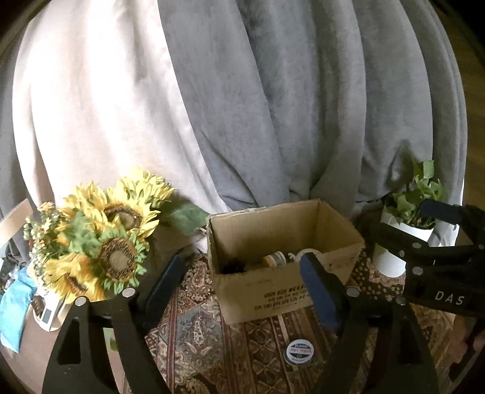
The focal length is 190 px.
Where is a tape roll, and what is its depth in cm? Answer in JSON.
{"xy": [274, 259], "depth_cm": 36.7}
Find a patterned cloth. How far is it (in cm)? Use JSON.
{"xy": [212, 339], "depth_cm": 25.9}
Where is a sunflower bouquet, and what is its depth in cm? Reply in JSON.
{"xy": [100, 239], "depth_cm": 15.5}
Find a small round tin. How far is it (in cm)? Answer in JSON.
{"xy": [299, 351], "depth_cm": 21.1}
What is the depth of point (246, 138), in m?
0.278
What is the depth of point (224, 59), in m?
0.208
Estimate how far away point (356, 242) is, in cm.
25.0
